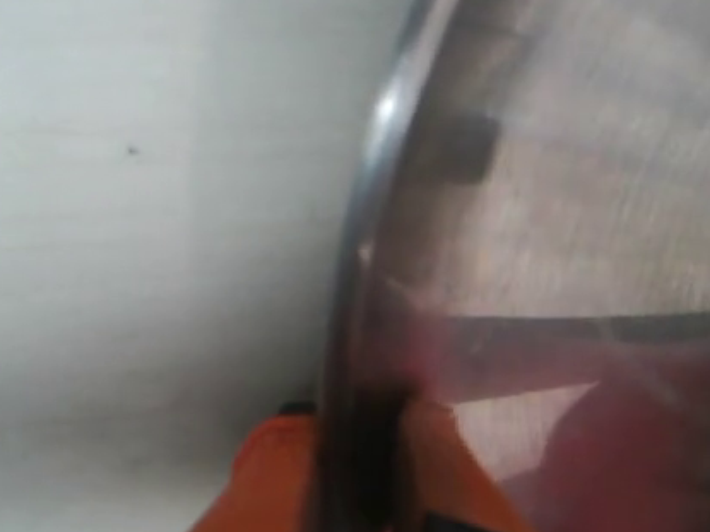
Question: What's the z-distance of the point at <274, 377> from the camera (inches)? Answer in JSON.
Answer: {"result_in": 4.5}

Question: Quick one: depth of the point at <165, 372> (inches)? Answer in JSON.
Answer: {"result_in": 4.3}

Question: How far is the point at <219, 452> from me, looking through this camera (inches)? Answer in JSON.
Answer: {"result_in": 4.6}

Question: How far apart, point to point, are the point at <589, 117> and the point at <165, 372> (inches)? Answer in JSON.
Answer: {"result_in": 2.7}

